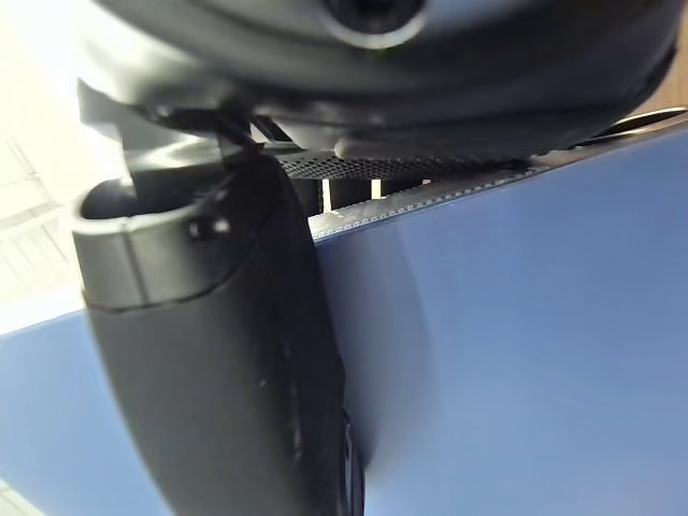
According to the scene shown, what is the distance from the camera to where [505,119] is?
0.174 feet

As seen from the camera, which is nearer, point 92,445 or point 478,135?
point 478,135

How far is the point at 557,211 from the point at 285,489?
0.082 metres

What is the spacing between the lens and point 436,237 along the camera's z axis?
7.7cm

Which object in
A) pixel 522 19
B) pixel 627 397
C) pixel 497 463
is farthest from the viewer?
pixel 497 463

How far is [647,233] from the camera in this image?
0.075 meters

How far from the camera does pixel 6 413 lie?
103 mm

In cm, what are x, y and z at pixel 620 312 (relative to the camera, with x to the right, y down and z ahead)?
(7.0, 1.2, 8.5)

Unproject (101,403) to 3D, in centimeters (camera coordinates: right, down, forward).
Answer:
(-7.6, 4.2, 9.9)

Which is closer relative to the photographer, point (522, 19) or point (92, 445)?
point (522, 19)

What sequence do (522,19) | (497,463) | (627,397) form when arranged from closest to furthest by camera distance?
(522,19) < (627,397) < (497,463)

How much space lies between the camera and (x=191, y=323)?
49 mm

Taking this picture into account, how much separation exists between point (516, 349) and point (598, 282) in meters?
0.026

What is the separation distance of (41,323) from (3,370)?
23 millimetres

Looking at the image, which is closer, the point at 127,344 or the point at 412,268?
the point at 127,344

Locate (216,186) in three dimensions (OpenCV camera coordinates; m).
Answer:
(-0.020, -0.012, 0.049)

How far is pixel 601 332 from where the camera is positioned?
0.285 feet

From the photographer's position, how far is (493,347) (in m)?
0.090

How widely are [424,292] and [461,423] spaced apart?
2.28 inches

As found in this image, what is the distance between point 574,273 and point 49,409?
0.154m

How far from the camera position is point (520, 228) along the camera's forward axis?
0.076 m

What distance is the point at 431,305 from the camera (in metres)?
0.084
